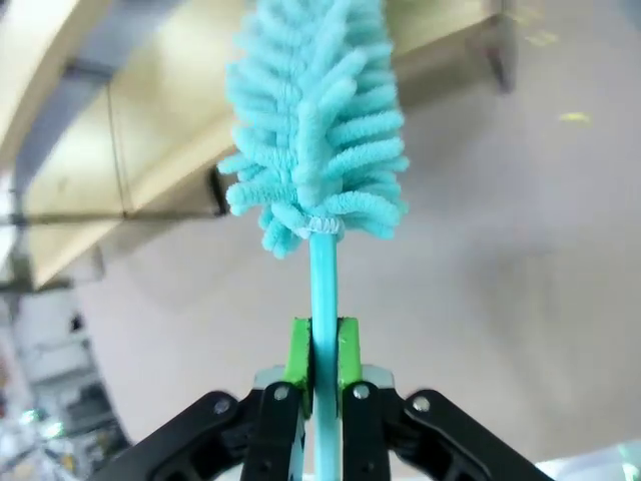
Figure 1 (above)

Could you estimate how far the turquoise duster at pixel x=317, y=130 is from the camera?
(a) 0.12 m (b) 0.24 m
(a) 0.12 m
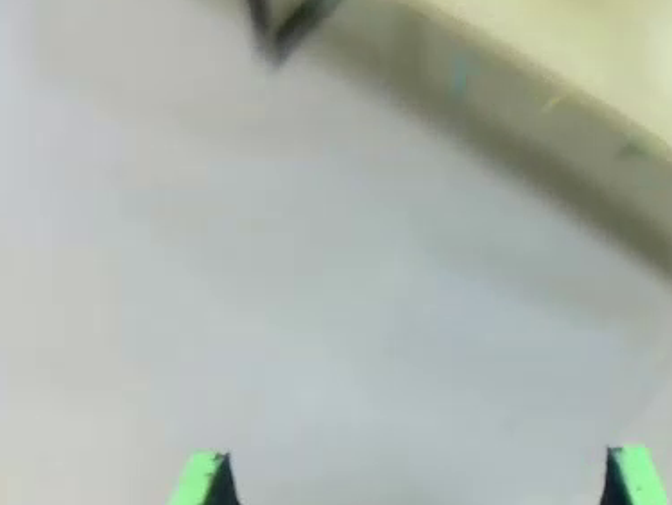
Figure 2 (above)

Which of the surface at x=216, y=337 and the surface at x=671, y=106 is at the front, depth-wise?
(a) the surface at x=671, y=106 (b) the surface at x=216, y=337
(a) the surface at x=671, y=106
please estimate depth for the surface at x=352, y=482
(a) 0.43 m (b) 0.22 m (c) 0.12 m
(a) 0.43 m
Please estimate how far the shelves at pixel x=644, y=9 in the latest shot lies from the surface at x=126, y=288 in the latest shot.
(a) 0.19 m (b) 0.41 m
(b) 0.41 m
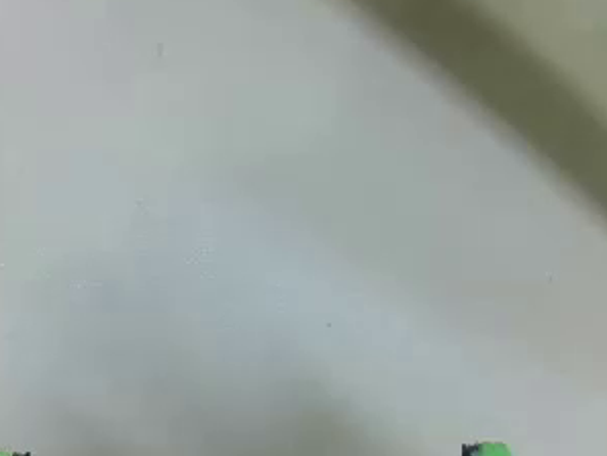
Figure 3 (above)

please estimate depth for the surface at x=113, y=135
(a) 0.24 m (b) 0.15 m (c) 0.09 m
(a) 0.24 m
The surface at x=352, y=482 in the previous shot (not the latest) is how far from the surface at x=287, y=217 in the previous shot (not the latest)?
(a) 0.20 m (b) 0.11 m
(a) 0.20 m
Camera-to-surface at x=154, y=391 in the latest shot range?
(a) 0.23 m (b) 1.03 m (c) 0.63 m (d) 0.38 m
(a) 0.23 m
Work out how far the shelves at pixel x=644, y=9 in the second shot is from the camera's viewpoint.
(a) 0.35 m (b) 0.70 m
(a) 0.35 m
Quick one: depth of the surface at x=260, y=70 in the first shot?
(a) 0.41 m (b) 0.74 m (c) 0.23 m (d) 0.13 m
(d) 0.13 m
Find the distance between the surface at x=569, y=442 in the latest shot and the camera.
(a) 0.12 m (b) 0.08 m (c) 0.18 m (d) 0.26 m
(d) 0.26 m
